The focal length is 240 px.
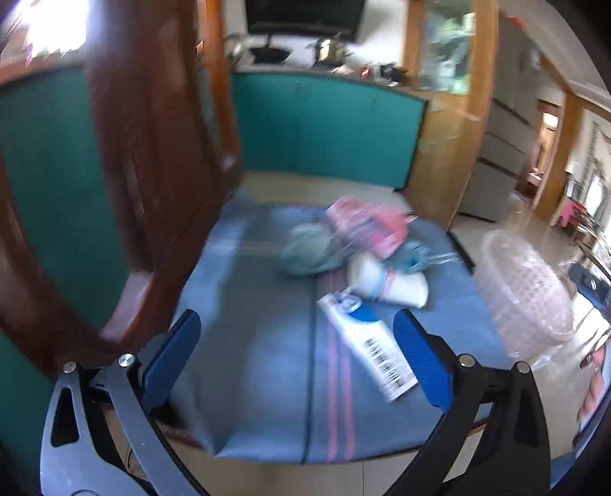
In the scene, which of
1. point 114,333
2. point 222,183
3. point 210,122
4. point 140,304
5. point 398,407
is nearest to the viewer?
point 114,333

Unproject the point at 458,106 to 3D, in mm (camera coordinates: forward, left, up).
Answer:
(892, -903, 777)

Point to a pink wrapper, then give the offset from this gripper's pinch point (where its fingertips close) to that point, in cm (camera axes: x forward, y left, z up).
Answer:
(362, 229), offset (14.5, -8.1, 5.5)

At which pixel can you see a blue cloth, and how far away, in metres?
(267, 343), 0.224 metres

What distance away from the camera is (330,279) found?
0.304 metres

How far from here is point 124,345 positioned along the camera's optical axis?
106 millimetres

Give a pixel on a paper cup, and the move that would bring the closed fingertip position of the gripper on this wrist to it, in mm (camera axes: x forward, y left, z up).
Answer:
(385, 280), offset (123, -103, -5)

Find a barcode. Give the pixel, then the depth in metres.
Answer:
[368,343], 0.206 metres

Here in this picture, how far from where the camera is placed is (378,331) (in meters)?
0.215

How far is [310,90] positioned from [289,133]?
325 mm

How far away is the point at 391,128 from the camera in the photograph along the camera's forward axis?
52.84 inches

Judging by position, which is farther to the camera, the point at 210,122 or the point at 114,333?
the point at 210,122

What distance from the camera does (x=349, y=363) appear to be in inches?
8.27

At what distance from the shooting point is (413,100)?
1.197 metres

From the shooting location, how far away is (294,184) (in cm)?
154.2

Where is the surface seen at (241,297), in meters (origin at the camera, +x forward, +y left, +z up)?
(0.269, 0.064, -0.061)

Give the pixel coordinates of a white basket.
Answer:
(523,290)

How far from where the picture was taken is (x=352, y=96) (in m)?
1.229

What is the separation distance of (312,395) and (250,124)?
153.0cm

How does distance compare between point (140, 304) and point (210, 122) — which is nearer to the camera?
point (140, 304)

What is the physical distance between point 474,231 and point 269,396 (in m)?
1.845

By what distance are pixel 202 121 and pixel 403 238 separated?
279mm

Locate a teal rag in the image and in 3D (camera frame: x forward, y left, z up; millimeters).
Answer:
[309,250], at (277, -16, -5)
